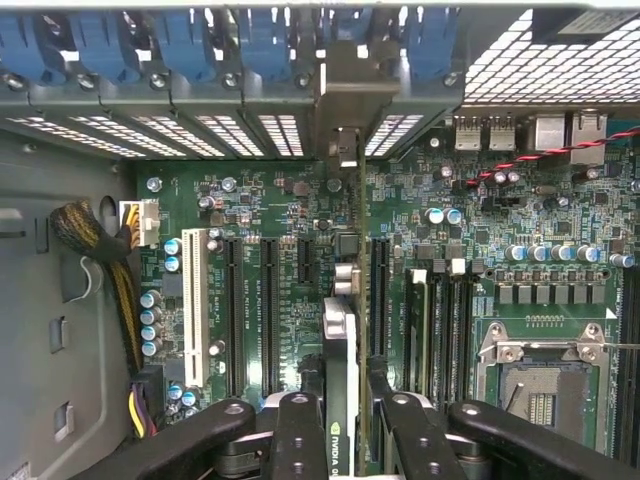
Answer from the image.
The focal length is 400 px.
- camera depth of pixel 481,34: 10 centimetres
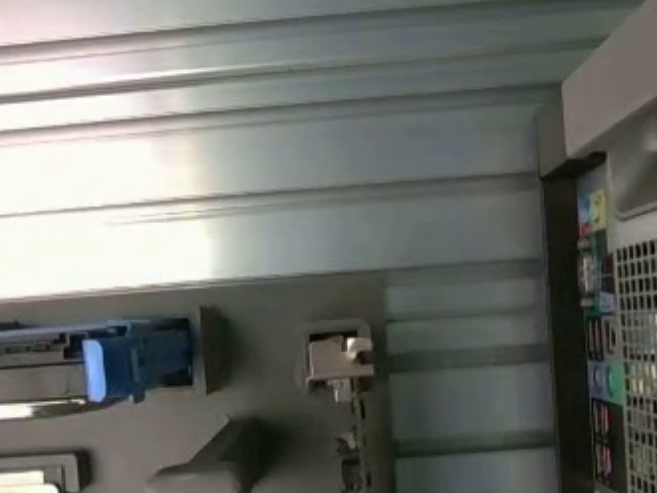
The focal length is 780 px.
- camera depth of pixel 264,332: 36 centimetres
